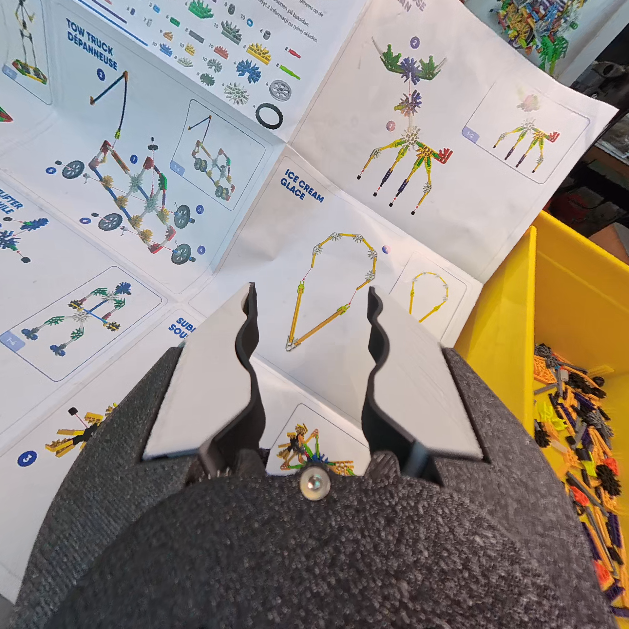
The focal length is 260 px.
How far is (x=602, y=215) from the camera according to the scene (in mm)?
1455

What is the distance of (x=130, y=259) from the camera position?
0.188m

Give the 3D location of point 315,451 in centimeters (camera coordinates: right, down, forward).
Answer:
(0.1, 8.4, 16.2)

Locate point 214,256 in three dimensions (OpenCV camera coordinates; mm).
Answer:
(-76, -44, 201)

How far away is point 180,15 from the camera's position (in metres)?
0.178

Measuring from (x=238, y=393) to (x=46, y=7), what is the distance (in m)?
0.312

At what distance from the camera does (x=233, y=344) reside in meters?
0.093

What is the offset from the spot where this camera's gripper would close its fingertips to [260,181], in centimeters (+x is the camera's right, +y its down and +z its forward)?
(-4.0, -8.4, 4.2)

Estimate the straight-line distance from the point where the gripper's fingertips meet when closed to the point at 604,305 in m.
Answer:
0.287

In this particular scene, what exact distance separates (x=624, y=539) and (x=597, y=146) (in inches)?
60.60

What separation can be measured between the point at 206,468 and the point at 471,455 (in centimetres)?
6.2

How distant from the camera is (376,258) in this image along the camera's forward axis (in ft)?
0.663

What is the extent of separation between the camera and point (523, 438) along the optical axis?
6.4cm

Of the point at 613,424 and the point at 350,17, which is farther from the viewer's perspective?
the point at 613,424

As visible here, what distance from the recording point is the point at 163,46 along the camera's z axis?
181 millimetres

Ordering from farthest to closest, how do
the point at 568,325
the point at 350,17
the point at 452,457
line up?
the point at 568,325, the point at 350,17, the point at 452,457

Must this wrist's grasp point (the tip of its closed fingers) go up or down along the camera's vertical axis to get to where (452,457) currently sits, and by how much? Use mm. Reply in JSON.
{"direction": "down", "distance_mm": 47}

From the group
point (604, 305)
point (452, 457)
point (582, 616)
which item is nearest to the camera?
point (582, 616)

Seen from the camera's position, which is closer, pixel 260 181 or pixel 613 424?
pixel 260 181

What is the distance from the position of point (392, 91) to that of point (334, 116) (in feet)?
0.143

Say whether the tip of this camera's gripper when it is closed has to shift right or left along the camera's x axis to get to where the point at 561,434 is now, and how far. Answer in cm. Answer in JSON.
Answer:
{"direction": "right", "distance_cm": 22.4}

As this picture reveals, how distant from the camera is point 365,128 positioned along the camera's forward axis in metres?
0.197

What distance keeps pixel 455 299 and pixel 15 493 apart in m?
0.271

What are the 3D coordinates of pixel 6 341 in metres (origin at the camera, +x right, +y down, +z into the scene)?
(-0.172, 0.015, 0.147)

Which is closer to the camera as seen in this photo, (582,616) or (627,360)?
(582,616)

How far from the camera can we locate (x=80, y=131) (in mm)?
217

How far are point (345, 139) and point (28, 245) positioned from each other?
22.9cm
